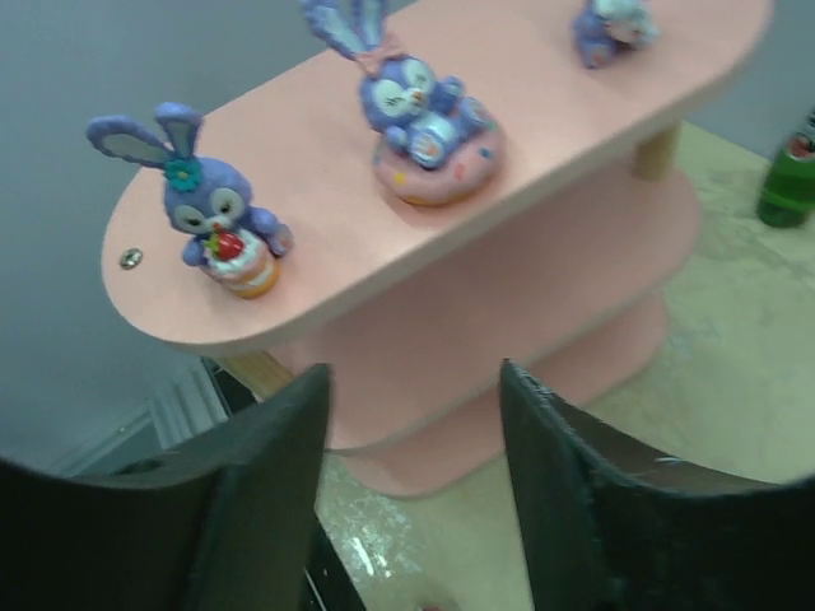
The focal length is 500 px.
1. With the wooden post near (655,153) as the goal, is the required motion of the purple bunny near (208,196) to the left or to the right in the image?
right
2. right or left: where does the purple bunny near (208,196) have to go to get to the small purple bunny-eared plastic toy near (609,28)?
right
3. To reach the small purple bunny-eared plastic toy near (609,28), which vertical direction in the picture must the purple bunny near (208,196) travel?
up
4. So to get the wooden post near (655,153) to the small purple bunny-eared plastic toy near (609,28), are we moving it closer to the camera or farther from the camera?
closer
5. Seen from the camera, does the wooden post near (655,153) appear farther or closer than the purple bunny near (208,196)?
farther
